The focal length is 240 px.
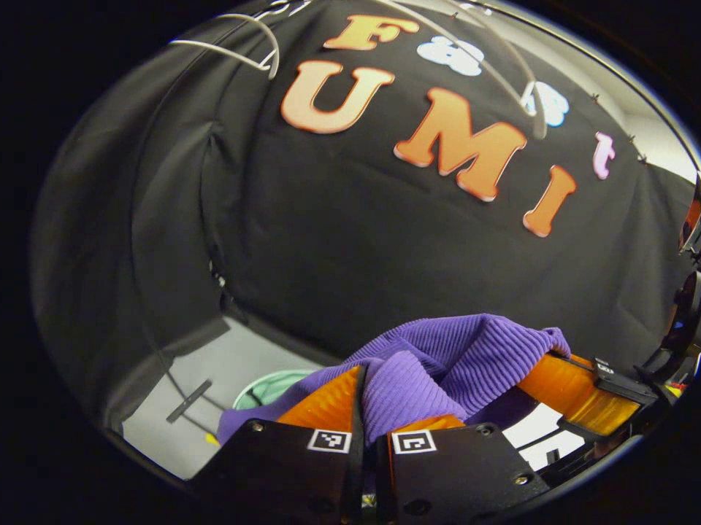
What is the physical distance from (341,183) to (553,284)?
0.82 meters

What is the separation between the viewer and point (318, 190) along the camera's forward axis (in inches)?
25.93

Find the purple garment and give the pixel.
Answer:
(448, 357)

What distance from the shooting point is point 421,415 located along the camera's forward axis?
0.08 metres

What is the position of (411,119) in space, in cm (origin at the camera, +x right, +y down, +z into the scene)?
(15.3, -44.9, 51.1)

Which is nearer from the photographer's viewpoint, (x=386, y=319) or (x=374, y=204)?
(x=374, y=204)

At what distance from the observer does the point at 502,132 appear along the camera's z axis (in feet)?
1.51

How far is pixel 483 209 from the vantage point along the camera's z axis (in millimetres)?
586

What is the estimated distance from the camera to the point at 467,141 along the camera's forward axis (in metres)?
0.51

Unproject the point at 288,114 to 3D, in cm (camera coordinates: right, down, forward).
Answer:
(-20.2, -50.3, 55.0)

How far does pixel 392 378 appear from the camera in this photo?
102 millimetres

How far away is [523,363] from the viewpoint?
0.09 metres

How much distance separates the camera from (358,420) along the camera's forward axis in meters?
0.08

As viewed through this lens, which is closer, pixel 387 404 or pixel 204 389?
pixel 387 404

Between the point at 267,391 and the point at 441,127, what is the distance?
0.91 metres

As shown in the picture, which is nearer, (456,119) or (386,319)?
(456,119)

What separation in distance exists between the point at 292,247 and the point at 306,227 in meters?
0.10

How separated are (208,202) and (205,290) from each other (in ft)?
1.40
